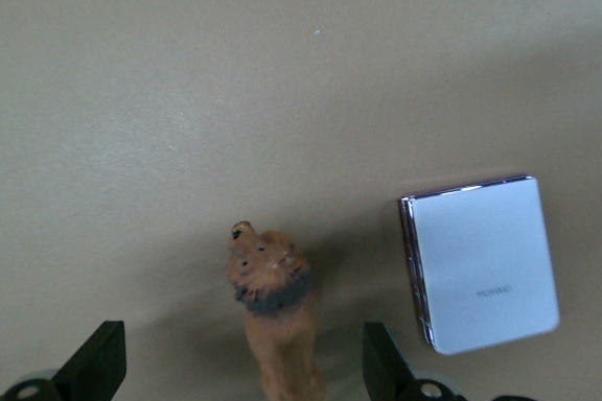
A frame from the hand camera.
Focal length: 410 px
How would you describe where the phone at (475, 237) is, relative to the fingers, on all three gripper axes in inches? Answer: 4.3 in to the right, 1.2 in up and 1.4 in forward.
